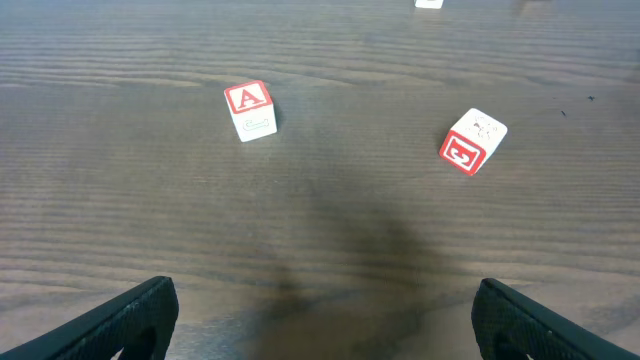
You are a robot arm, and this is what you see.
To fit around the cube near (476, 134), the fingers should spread 3.1 cm.
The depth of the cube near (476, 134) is 22.1 cm.
